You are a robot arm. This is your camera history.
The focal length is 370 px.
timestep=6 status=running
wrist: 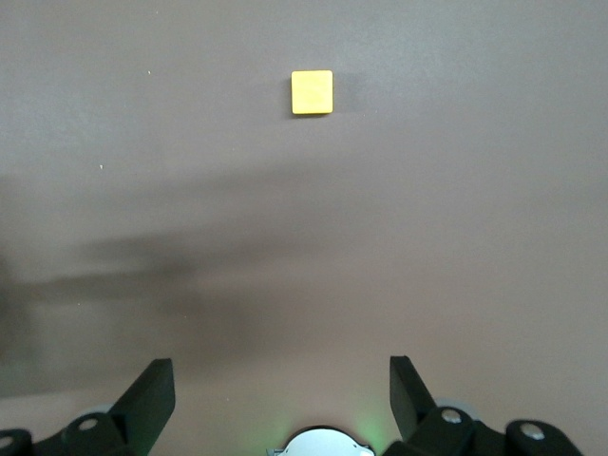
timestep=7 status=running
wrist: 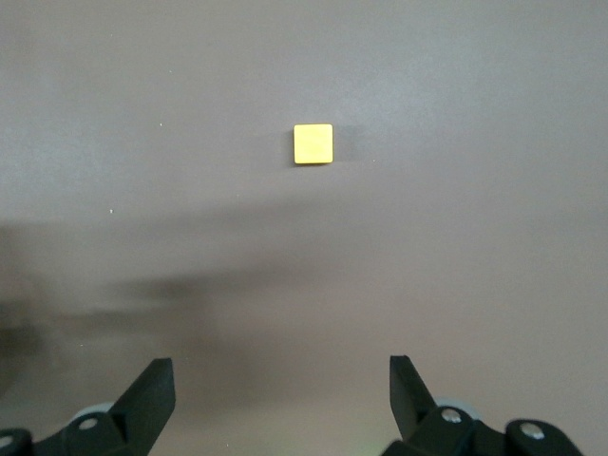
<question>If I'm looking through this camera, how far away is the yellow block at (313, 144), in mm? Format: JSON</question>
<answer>{"answer_mm": 484}</answer>
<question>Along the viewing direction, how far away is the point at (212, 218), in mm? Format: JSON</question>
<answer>{"answer_mm": 556}</answer>
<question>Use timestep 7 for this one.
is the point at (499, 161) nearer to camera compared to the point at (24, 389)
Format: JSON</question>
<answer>{"answer": true}</answer>
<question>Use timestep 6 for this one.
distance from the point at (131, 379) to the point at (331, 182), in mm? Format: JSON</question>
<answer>{"answer_mm": 496}</answer>
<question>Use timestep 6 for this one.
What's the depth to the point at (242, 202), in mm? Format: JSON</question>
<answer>{"answer_mm": 545}</answer>
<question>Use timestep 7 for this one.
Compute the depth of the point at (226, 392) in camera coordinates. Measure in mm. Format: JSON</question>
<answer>{"answer_mm": 618}</answer>
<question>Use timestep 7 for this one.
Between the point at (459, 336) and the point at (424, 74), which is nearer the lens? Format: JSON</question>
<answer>{"answer": "point at (424, 74)"}</answer>
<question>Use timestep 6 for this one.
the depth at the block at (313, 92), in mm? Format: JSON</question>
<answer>{"answer_mm": 452}</answer>
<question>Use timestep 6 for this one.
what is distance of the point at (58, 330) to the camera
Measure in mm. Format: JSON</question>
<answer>{"answer_mm": 624}</answer>
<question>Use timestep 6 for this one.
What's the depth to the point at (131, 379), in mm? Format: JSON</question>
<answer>{"answer_mm": 649}</answer>
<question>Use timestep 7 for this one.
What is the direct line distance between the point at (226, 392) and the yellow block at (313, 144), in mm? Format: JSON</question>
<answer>{"answer_mm": 434}</answer>
